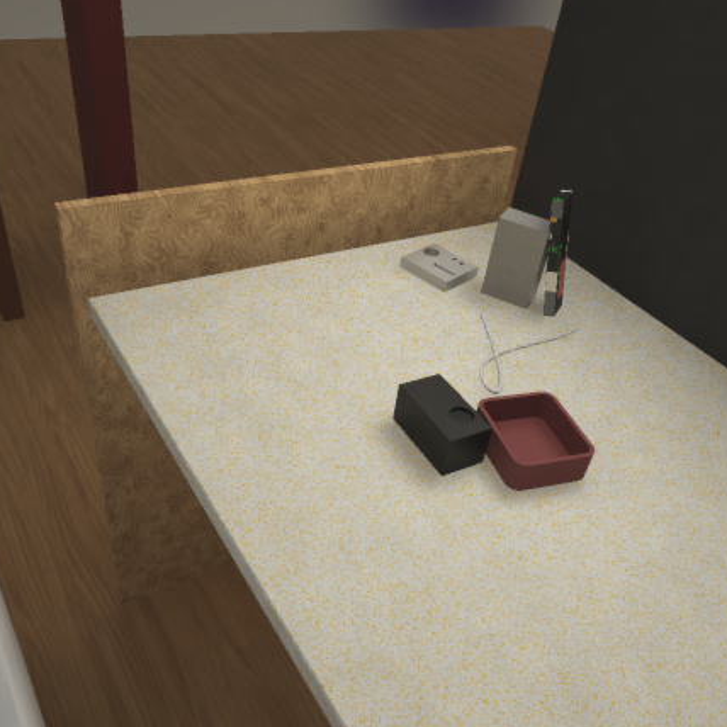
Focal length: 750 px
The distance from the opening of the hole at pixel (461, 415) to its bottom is 0.6 cm.
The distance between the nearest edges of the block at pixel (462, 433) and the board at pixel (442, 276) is 29.7 cm.
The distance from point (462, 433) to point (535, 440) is 13.7 cm.
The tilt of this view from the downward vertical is 54°.
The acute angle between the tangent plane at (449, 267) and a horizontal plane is 0°.
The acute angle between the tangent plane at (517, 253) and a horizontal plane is 90°.
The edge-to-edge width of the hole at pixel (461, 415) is 3.1 cm.
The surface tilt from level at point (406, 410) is 89°.
